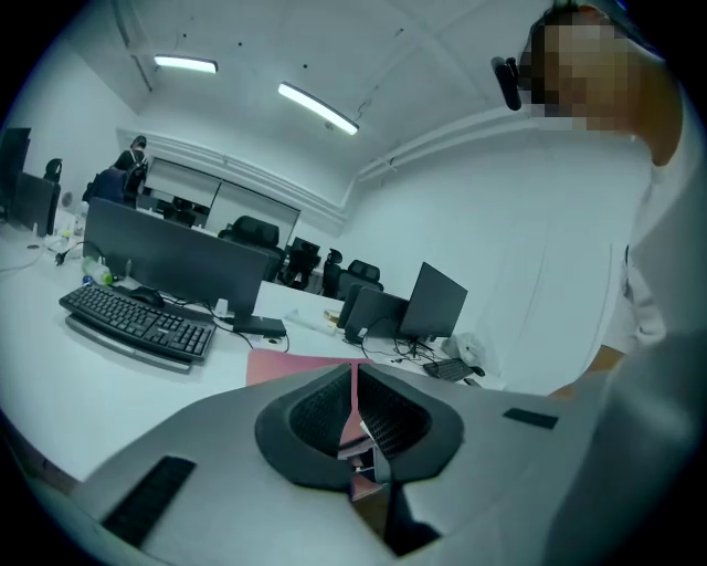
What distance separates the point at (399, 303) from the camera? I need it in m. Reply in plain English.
From the viewpoint of this photo, the point at (399, 303) is 0.863 m away.
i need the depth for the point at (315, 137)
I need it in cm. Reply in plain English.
Seen from the camera, the point at (315, 137) lies at a depth of 265.8 cm.
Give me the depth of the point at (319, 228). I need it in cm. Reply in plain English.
Seen from the camera, the point at (319, 228) lies at a depth of 353.5 cm.
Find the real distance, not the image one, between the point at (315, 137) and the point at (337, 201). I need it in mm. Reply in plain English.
The distance of the point at (315, 137) from the point at (337, 201) is about 1408 mm.
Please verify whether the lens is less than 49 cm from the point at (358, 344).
nope
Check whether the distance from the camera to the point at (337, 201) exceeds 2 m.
yep
